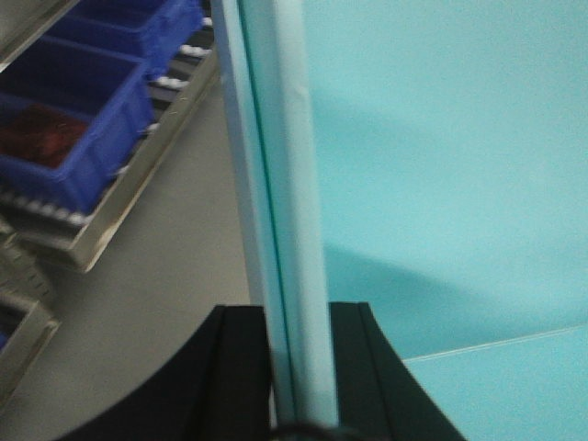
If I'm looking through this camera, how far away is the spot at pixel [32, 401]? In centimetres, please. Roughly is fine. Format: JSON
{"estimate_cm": 112}
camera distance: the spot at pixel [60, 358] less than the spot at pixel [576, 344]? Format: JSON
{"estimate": false}
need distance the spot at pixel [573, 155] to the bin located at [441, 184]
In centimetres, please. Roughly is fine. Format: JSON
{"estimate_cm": 6}
